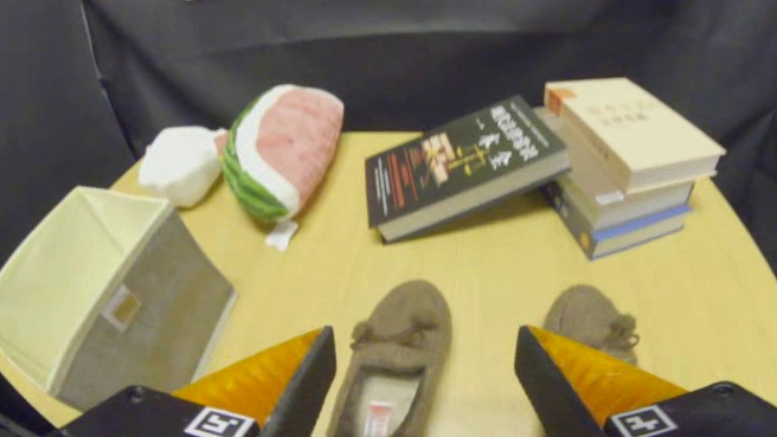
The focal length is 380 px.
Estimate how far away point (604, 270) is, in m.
0.42
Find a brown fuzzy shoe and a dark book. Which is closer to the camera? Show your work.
Brown fuzzy shoe: at (402, 341), depth ≈ 28.9 cm
Dark book: at (486, 158), depth ≈ 49.5 cm
Compare the depths: 28.9 < 49.5
Closer: brown fuzzy shoe
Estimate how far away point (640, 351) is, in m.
0.30
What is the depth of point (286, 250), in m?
0.49
